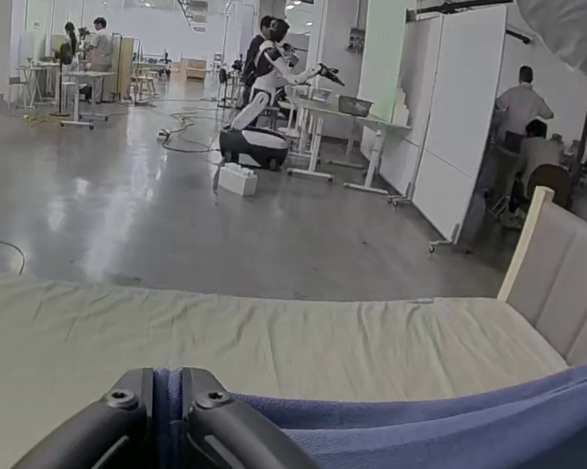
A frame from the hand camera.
How far into the scene is point <157, 202>, counting from the camera? -> about 9.1 ft
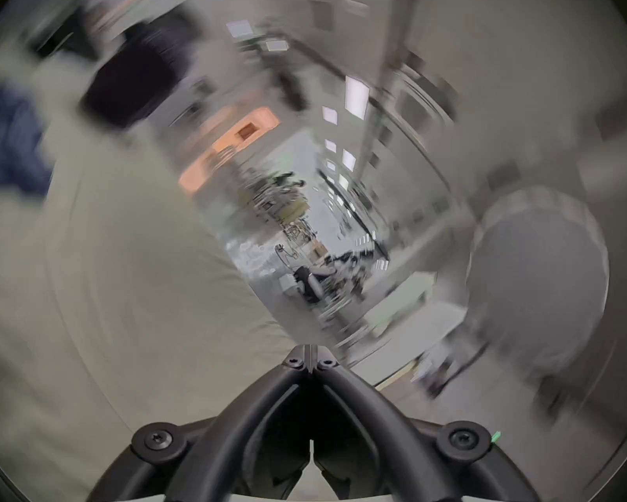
How far into the scene is point <230, 391>, counting from the camera? -> about 1.6 ft
